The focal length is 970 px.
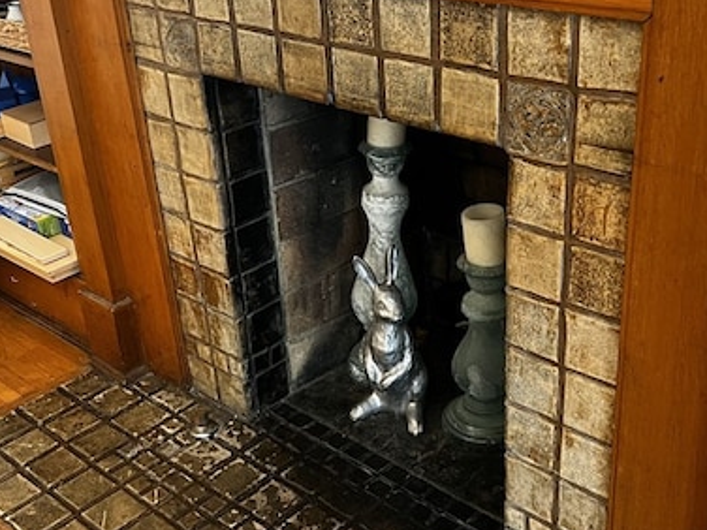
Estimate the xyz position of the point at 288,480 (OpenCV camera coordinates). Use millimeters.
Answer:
(-122, 406, 1834)

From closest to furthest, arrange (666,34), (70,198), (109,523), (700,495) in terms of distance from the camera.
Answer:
(666,34) < (700,495) < (109,523) < (70,198)

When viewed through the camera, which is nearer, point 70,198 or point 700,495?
point 700,495

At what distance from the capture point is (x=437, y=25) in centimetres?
129

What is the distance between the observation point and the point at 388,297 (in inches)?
73.0

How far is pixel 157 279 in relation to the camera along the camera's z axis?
2048 millimetres

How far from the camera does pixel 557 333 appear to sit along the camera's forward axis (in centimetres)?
133

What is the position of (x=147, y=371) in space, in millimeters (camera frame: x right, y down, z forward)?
(-466, 240, 2207)

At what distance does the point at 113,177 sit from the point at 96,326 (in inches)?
14.6

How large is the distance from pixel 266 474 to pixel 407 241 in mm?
626

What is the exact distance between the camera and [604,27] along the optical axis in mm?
1113

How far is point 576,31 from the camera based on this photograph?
1.14 meters

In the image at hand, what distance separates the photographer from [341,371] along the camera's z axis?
2.16 meters

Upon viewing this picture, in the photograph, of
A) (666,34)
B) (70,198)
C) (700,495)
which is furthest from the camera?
(70,198)

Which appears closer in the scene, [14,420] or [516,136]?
[516,136]

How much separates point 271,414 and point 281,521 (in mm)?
331

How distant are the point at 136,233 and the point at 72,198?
0.17 meters

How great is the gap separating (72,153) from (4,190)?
561mm

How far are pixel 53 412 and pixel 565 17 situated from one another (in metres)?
1.45

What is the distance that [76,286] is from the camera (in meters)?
2.25

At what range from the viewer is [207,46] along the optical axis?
1.66m

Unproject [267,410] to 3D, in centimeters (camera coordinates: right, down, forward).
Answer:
(-18, 31, 204)

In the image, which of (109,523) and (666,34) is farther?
(109,523)
